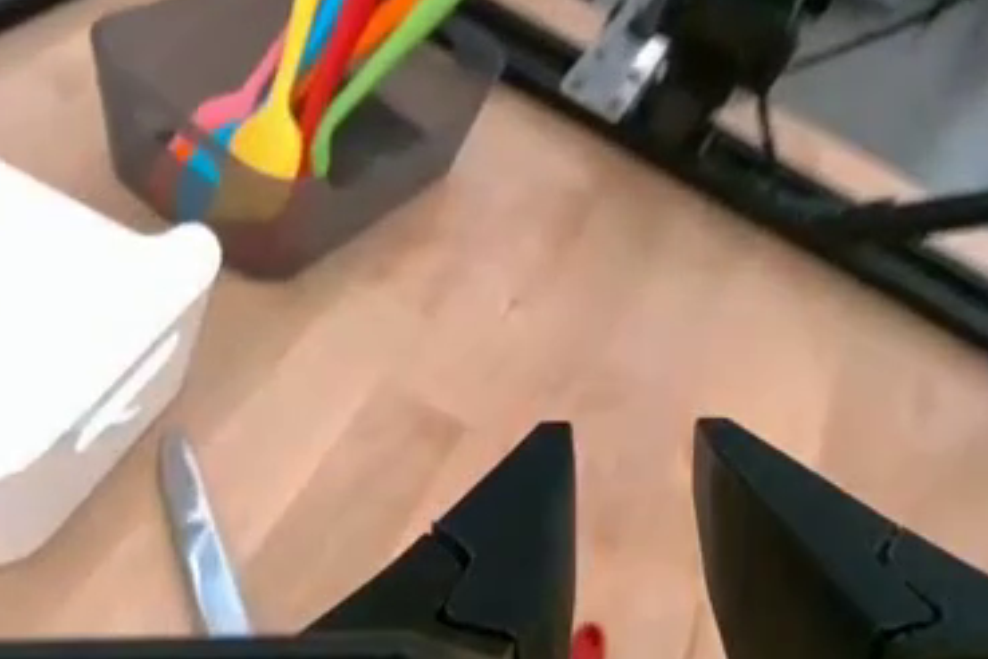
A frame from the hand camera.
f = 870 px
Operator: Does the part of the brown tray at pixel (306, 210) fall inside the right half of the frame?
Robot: no
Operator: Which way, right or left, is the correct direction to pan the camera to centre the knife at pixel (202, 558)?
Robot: left
